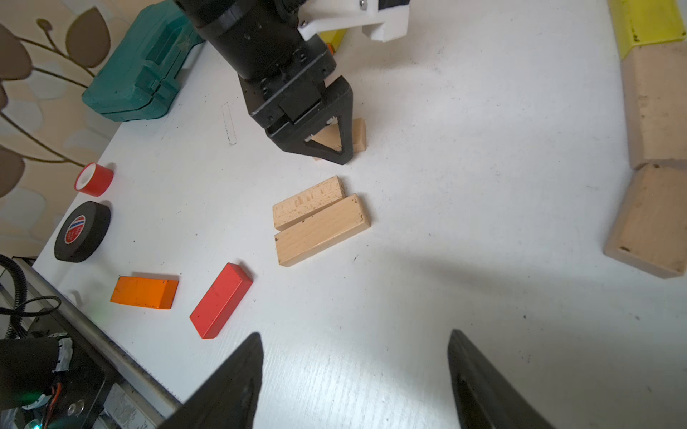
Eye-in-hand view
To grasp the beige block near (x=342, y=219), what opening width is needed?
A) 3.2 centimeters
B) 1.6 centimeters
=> A
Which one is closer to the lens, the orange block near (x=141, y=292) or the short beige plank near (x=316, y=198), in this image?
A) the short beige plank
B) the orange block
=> A
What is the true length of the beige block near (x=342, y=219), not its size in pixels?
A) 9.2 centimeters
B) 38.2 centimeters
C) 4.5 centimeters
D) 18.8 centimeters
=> A
